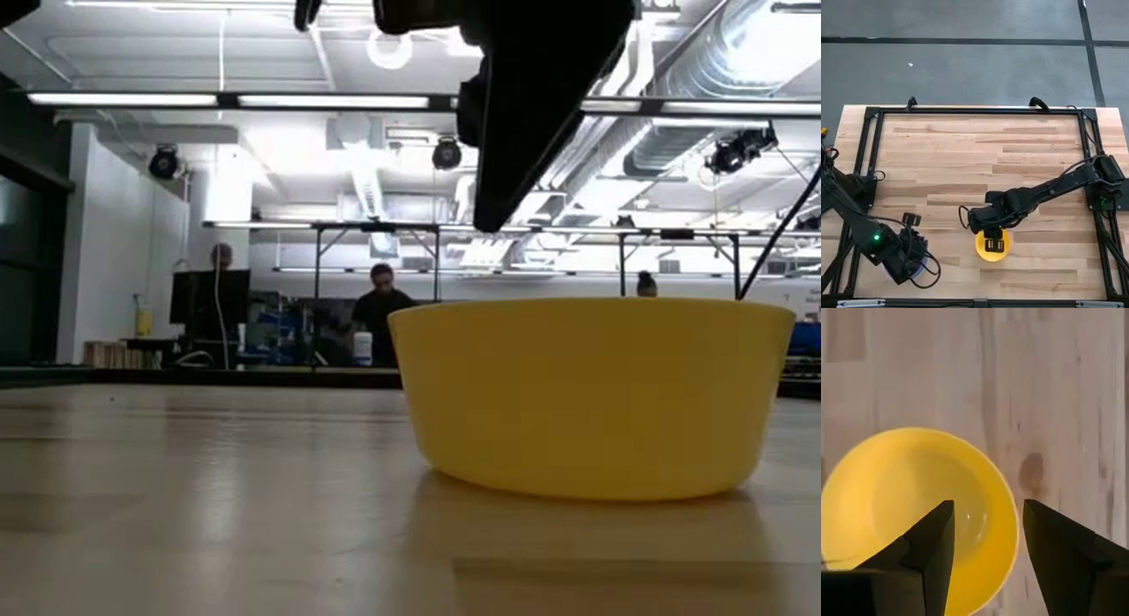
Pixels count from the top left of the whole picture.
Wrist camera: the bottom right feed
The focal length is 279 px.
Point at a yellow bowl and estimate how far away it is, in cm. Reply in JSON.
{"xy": [893, 496], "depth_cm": 21.1}
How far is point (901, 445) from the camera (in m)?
0.177
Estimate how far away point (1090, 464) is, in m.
0.201
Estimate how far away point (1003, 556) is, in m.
0.174
